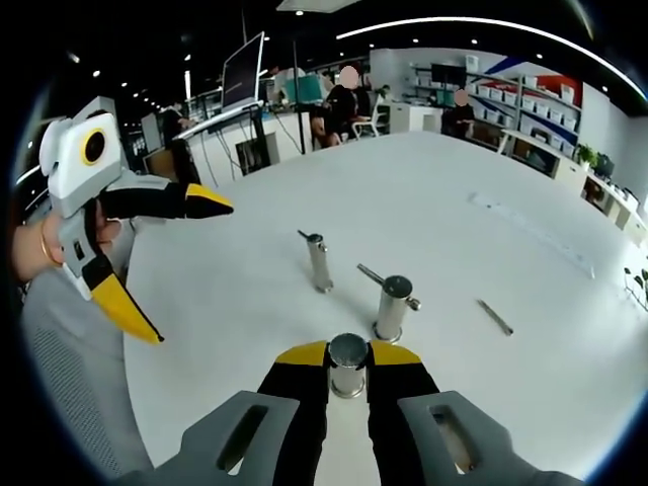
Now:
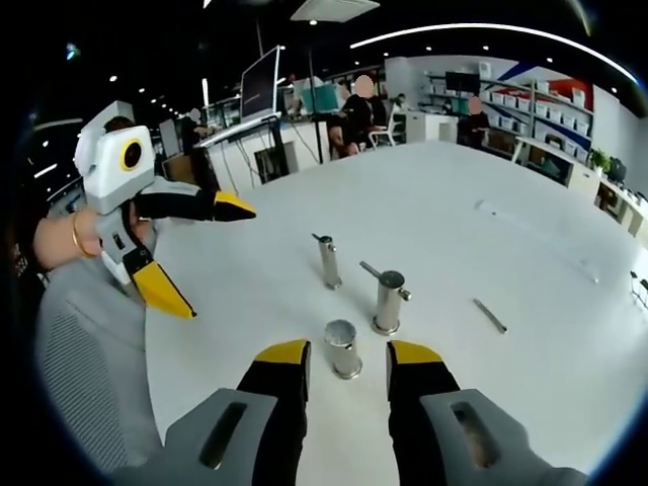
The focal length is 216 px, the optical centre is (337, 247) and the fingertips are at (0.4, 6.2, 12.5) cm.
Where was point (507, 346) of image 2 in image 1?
[513, 349]
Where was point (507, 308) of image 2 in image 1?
[509, 306]
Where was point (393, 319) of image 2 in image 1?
[395, 327]
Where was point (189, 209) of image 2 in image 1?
[160, 205]
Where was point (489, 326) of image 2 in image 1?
[495, 328]
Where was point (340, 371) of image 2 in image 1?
[340, 389]
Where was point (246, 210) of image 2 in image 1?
[222, 204]
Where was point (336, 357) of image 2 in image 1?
[337, 375]
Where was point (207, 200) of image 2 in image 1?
[176, 195]
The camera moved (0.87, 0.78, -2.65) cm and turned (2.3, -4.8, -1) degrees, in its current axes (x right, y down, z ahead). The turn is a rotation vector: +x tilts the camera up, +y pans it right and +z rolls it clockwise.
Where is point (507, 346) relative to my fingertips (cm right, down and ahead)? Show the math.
Same point in image 1: (513, 349)
Lens distortion: too large to triangulate
Estimated depth: about 14.4 cm
Right of the camera: about 16.7 cm
Down from the camera: about 9.8 cm
Offset = (right, down, depth) - fingertips = (16.7, 9.8, 14.4) - (0.4, 6.2, 12.5) = (16.3, 3.6, 1.9) cm
Between the fingers? no
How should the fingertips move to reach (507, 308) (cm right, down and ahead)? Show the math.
Same point in image 1: (509, 306)
Lens distortion: too large to triangulate
Estimated depth: about 17.7 cm
Right of the camera: about 19.0 cm
Down from the camera: about 6.8 cm
Offset = (right, down, depth) - fingertips = (19.0, 6.8, 17.7) - (0.4, 6.2, 12.5) = (18.6, 0.6, 5.2) cm
Between the fingers? no
